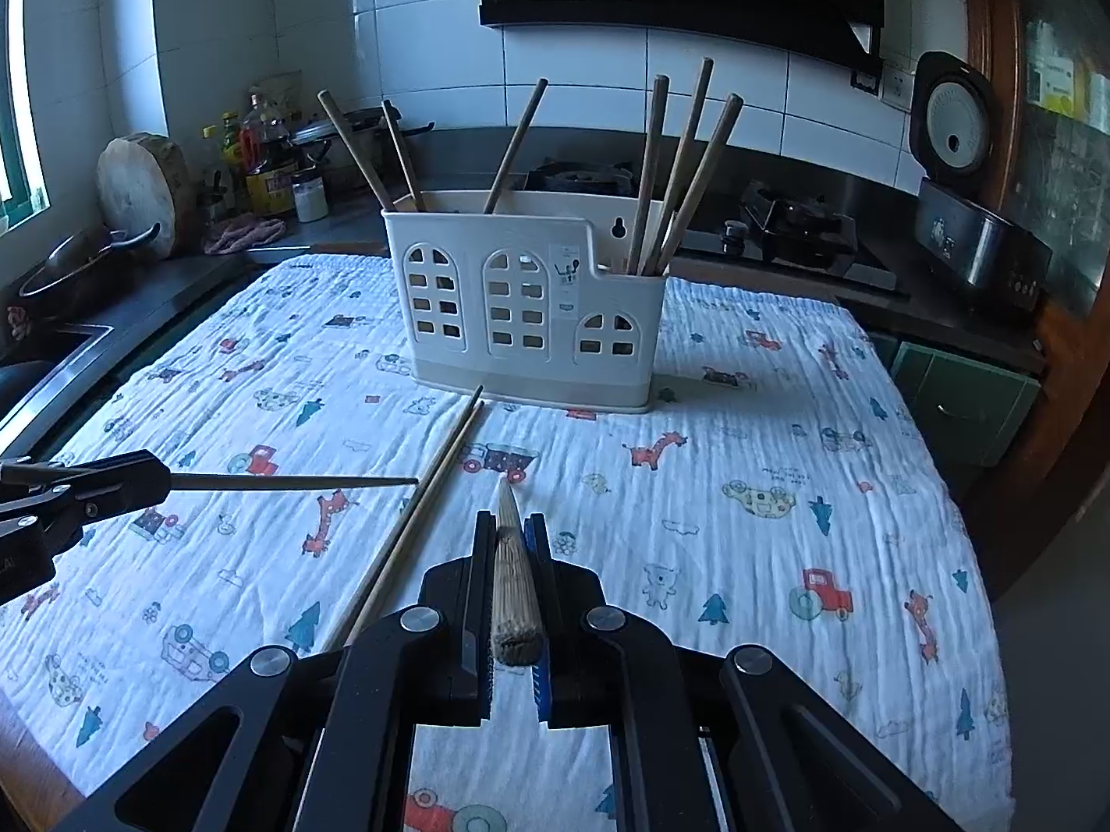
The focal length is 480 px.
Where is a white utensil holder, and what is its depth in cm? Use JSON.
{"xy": [515, 300], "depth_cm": 31.2}
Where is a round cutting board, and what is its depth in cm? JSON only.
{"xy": [143, 174], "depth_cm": 65.6}
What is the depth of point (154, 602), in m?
0.22
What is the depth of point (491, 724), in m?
0.18
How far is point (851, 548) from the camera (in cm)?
23.1
